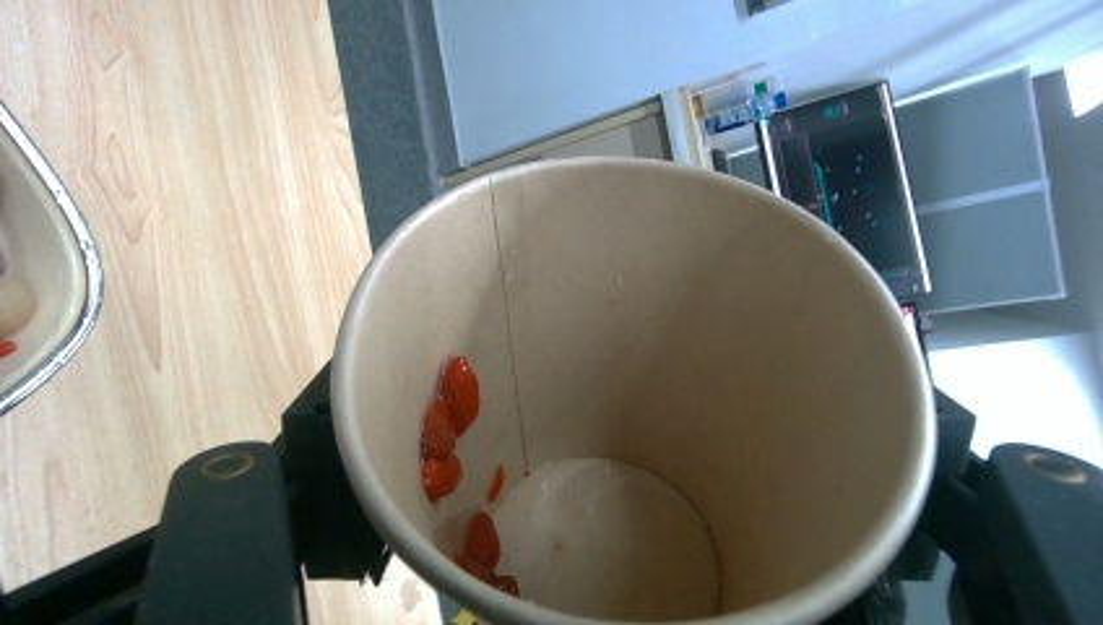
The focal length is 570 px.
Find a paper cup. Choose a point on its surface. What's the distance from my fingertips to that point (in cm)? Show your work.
Where the fingertips would meet: pixel (594, 345), depth ~ 11.2 cm
Paper cup: pixel (672, 324), depth ~ 11.9 cm
Ahead = object depth - fingertip depth = 11.9 - 11.2 = 0.7 cm
Right of the fingertips ~ 1.7 cm
Down from the fingertips ~ -0.4 cm
Straight-line distance = sqrt(ahead**2 + right**2 + down**2) = sqrt(0.7**2 + 1.7**2 + (-0.4)**2) = 1.9 cm
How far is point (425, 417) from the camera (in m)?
0.095
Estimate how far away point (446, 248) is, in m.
0.091
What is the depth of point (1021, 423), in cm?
247.7
